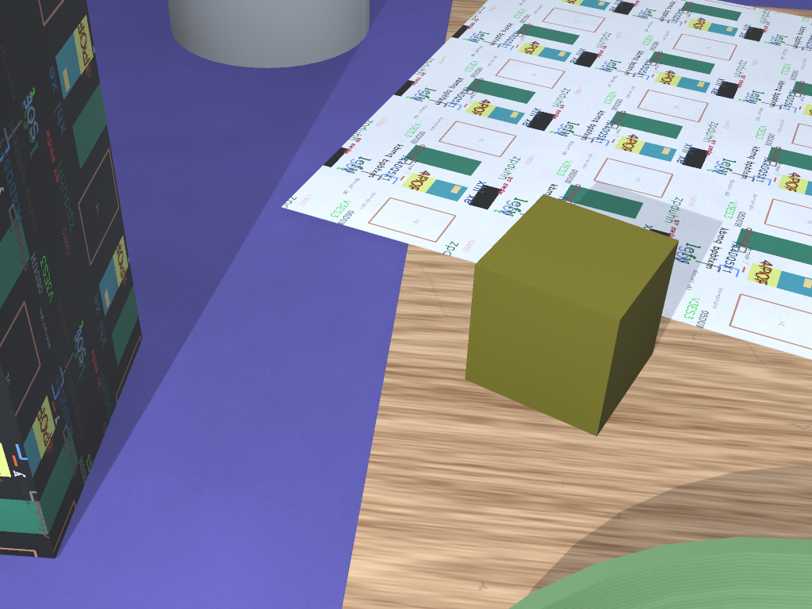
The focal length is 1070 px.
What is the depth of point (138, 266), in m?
0.288
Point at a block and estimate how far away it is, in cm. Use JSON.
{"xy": [568, 311], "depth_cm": 22.6}
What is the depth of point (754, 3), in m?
0.437
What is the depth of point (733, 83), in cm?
37.7
